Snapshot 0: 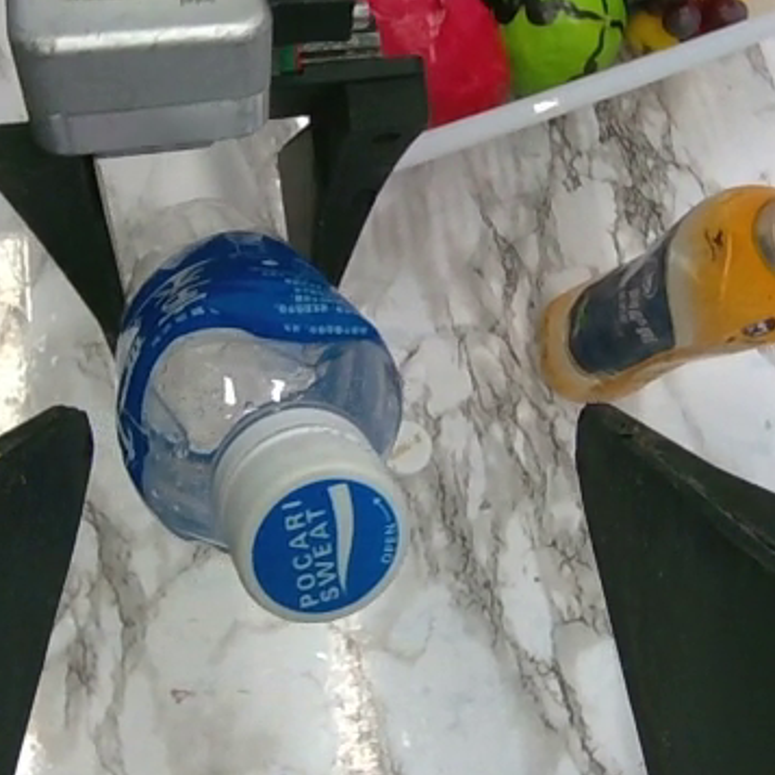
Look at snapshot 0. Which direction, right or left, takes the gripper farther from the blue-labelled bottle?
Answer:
Right
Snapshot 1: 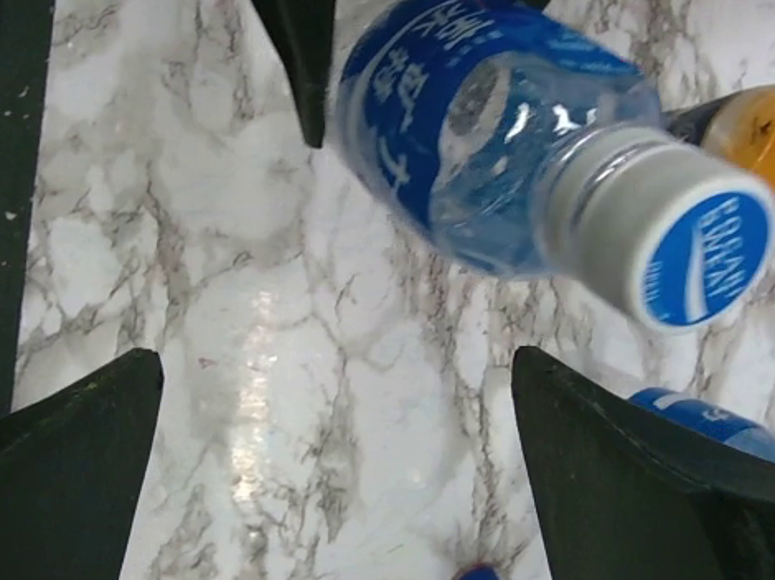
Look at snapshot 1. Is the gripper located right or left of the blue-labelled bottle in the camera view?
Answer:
Left
